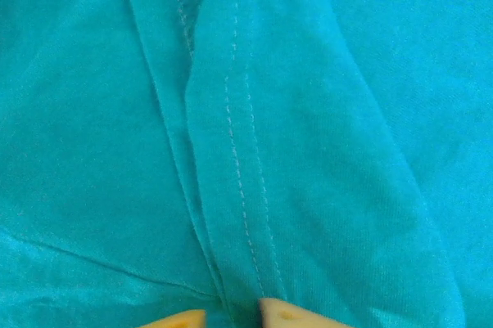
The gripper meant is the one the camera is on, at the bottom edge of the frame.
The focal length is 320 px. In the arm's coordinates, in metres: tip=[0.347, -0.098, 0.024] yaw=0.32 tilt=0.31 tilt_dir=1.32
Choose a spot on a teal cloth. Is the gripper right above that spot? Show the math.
Teal cloth: at (213, 155)
Going straight down, the gripper lands at: (231, 316)
Offset right in the picture ≈ -0.005 m
Offset up in the picture ≈ 0.047 m
Picture right, in the arm's axes = (cos(yaw), sin(yaw)) = (cos(0.32), sin(0.32)) = (0.949, 0.315)
Picture up, in the arm's axes = (-sin(yaw), cos(yaw)) = (-0.315, 0.949)
Move = offset right × picture right + offset up × picture up = -0.005 × (0.949, 0.315) + 0.047 × (-0.315, 0.949) = (-0.020, 0.043) m
New position = tip + move = (0.347, -0.098) + (-0.020, 0.043) = (0.327, -0.055) m
Distance to move = √((-0.020)² + 0.043²) = 0.047 m
Lined up (within 0.02 m)? 0.047 ≥ 0.02, so no
